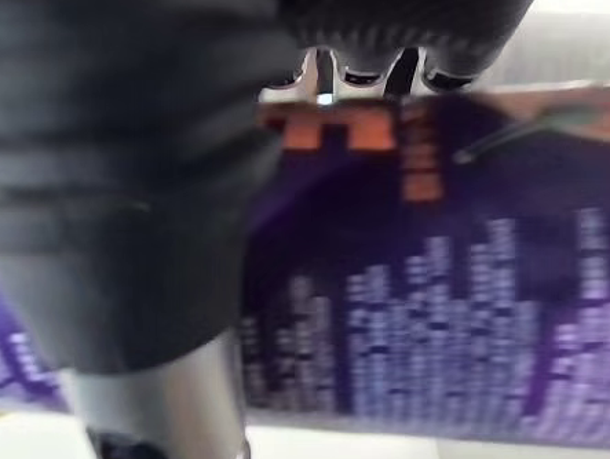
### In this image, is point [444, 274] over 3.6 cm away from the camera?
yep

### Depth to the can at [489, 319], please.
7.3 cm

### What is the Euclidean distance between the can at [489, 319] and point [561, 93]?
4.6 cm

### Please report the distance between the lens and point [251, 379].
8.2 cm

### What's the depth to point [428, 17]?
7.6 cm

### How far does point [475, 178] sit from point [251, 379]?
5.7 cm

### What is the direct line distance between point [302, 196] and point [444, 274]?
2.9 cm

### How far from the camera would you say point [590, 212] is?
7.2 cm

